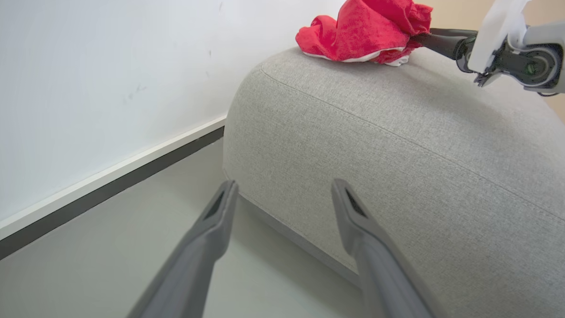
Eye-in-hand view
Determine the distance from the dark baseboard located at 97,198 to the spot at 397,266. In millimeters, please. Answer: 580 mm
Depth reading at the spot at 485,108 (millimeters)? Answer: 306 mm
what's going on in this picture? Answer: a wrist camera looks past two dark gripper fingers at a grey upholstered piece of furniture by a white wall, while another robot arm reaches a crumpled red cloth on top of it.
Camera distance of the dark baseboard located at 97,198 (millimeters)? Answer: 465 mm
distance camera the spot at 371,259
In millimeters, please. Answer: 71 mm
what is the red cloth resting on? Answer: it's on top of the grey upholstered furniture.
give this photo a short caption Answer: robot gripper beside a grey couch
